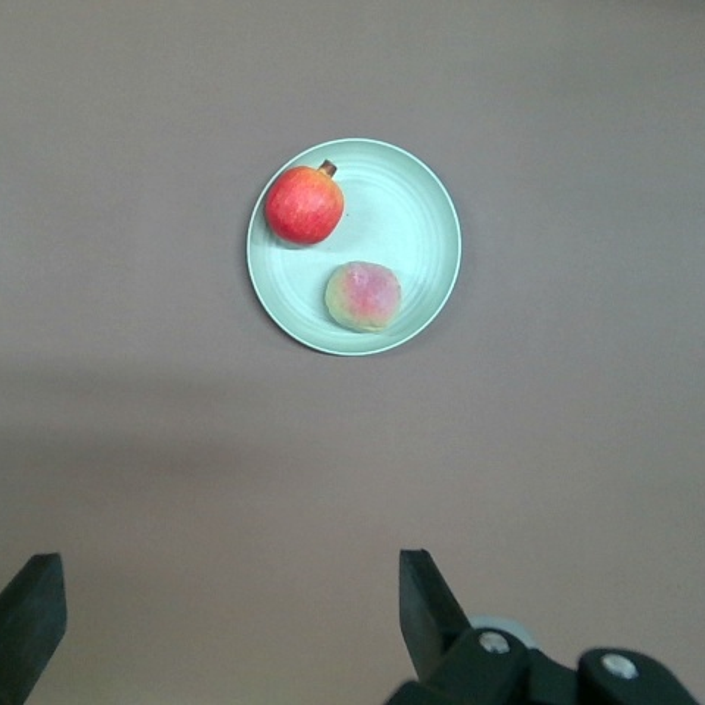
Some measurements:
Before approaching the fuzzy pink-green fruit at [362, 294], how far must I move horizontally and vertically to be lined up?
Right 0.105m / up 0.073m.
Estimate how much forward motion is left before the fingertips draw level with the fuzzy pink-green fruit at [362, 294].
About 0.400m.
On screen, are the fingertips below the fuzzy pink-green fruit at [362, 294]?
Yes.
